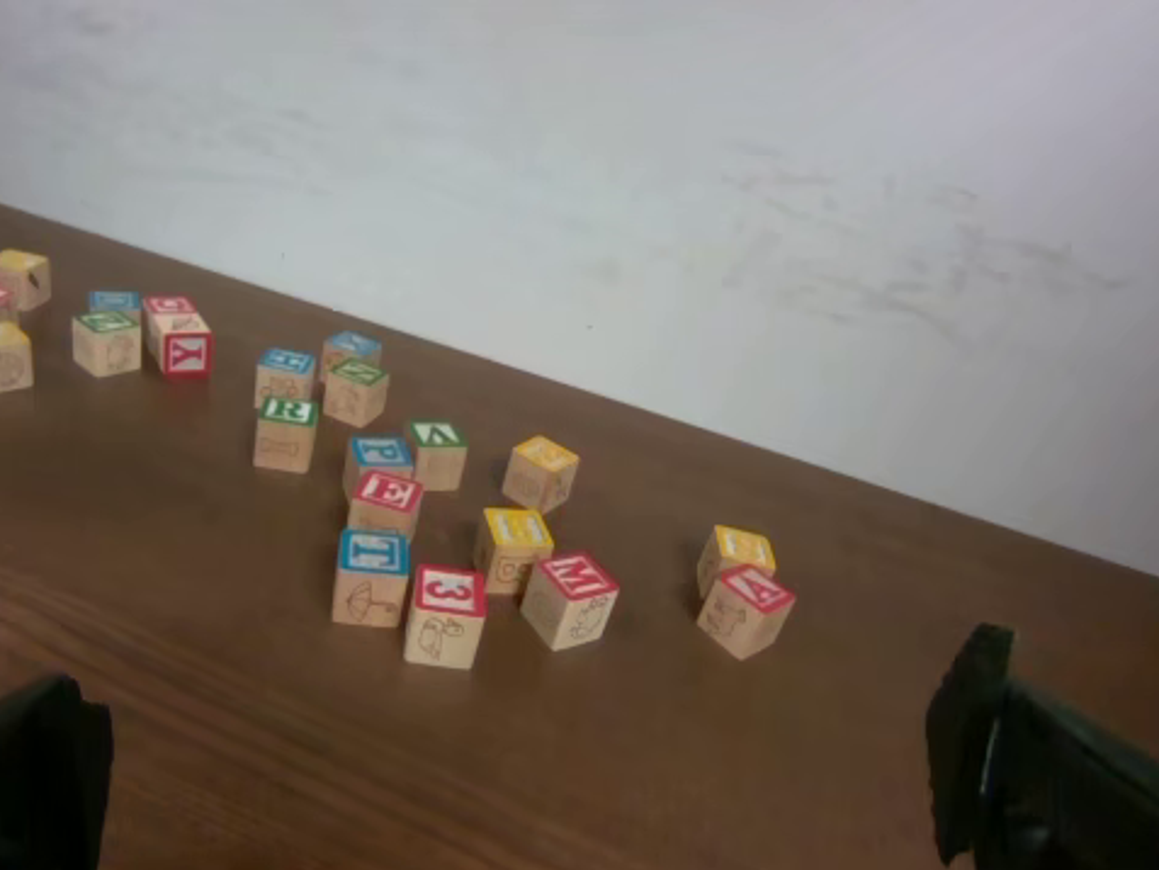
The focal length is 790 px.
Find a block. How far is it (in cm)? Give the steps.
Pixel: (448, 611)
Endpoints: (438, 665), (454, 569)
Size in pixels = √((454 - 438)² + (665 - 569)²) = 97 px
Real size ≈ 4.1 cm
Depth = focal length × real size / size in pixels = 790 × 4.1 / 97 = 33.4 cm
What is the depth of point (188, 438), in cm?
45.3
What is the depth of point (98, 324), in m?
0.49
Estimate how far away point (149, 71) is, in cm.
63.3
